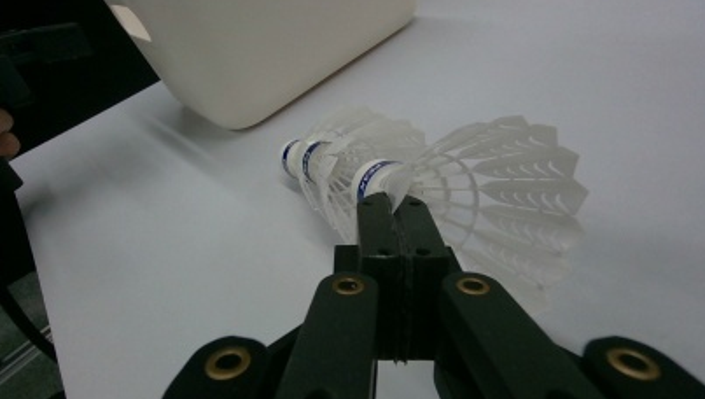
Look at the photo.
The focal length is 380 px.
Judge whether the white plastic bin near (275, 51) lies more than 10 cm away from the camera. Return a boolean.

True

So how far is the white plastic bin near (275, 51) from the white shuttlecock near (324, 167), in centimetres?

Straight line: 16.9 cm.

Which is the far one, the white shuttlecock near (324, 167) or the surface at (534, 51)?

Farther: the surface at (534, 51)

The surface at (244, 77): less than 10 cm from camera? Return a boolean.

False

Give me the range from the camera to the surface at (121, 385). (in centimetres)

Maybe 17.7 cm.

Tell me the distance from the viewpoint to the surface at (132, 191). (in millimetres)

I'd say 310 mm.

